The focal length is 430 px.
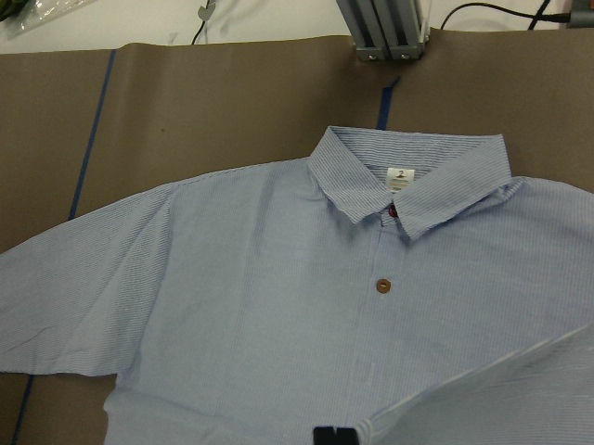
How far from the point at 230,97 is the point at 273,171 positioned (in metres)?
0.12

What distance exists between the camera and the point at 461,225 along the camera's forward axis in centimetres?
38.6

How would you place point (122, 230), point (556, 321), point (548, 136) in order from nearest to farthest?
point (556, 321)
point (548, 136)
point (122, 230)

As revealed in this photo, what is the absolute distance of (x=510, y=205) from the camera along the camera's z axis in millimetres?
374

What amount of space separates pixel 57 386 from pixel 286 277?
33.4 centimetres

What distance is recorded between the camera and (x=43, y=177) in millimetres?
610

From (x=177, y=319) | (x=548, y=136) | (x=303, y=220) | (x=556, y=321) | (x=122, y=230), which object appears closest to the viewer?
(x=556, y=321)

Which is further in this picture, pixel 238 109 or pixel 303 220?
pixel 238 109

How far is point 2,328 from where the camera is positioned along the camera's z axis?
583 millimetres

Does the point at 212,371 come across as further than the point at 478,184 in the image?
Yes

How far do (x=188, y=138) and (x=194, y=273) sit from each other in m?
0.17

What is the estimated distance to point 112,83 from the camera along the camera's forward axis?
59.2 cm

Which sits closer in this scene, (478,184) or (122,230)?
(478,184)

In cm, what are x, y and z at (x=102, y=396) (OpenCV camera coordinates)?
(-22.9, 20.5, 50.1)

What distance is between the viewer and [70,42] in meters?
0.76

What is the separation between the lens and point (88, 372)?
1.602ft

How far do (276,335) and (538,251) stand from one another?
252 mm

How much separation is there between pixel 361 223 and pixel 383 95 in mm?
135

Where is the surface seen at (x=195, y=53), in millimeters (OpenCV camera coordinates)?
(-131, -214, 545)

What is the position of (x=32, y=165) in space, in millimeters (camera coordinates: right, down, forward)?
(-386, -81, 624)

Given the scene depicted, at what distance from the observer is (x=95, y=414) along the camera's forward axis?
50.0 cm

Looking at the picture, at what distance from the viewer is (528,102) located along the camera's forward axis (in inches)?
15.14

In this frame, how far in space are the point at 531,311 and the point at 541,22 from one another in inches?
12.56
